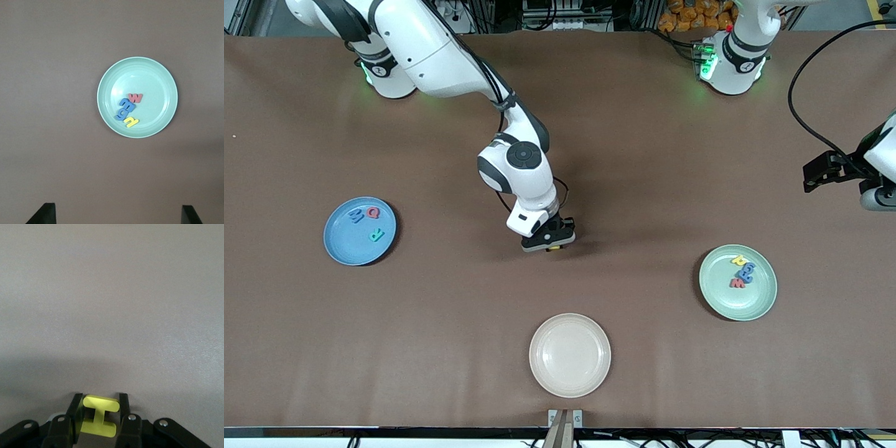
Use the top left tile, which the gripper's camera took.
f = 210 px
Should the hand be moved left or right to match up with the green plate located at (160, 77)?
Right.
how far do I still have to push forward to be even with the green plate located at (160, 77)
38.4 centimeters.
